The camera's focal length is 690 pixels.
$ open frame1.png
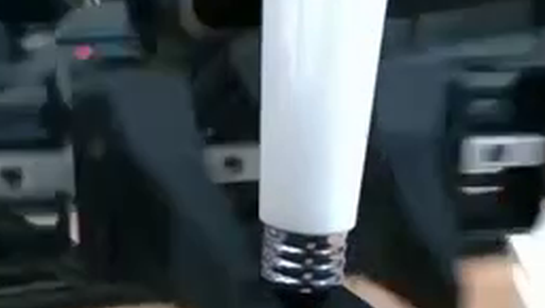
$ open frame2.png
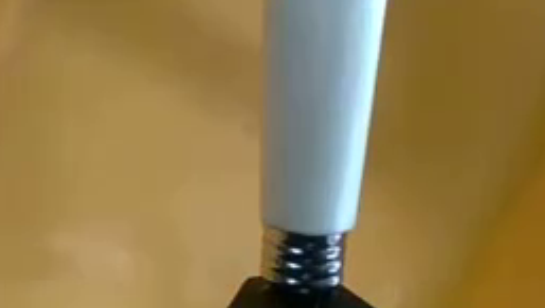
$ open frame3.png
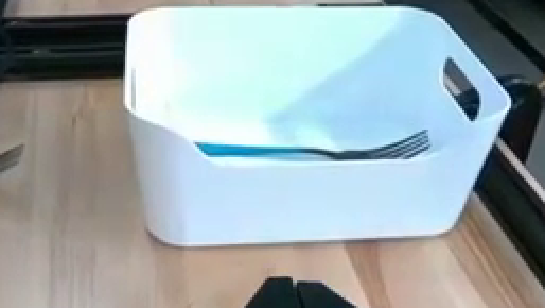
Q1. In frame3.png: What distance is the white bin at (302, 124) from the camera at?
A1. That's 47.0cm.

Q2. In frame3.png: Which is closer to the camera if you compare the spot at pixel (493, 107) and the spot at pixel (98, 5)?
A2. The spot at pixel (493, 107).

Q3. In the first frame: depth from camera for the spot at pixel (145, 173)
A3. The depth is 15.2cm.

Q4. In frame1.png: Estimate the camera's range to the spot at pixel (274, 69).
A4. About 8.7cm from the camera.

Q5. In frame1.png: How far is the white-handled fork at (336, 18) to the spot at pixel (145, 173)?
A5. Approximately 8.0cm.

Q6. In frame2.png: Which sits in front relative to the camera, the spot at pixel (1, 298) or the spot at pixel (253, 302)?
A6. The spot at pixel (253, 302) is closer to the camera.

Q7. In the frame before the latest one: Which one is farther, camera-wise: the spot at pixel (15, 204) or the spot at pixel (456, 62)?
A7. The more distant is the spot at pixel (456, 62).

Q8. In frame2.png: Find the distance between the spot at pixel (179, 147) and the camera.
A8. I'd say 14.0cm.

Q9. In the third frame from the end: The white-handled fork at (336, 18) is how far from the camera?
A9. The camera is 8.3cm from the white-handled fork at (336, 18).

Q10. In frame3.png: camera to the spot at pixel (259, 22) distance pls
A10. About 43.5cm from the camera.

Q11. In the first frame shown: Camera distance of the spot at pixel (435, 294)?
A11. It's roughly 13.1cm from the lens.

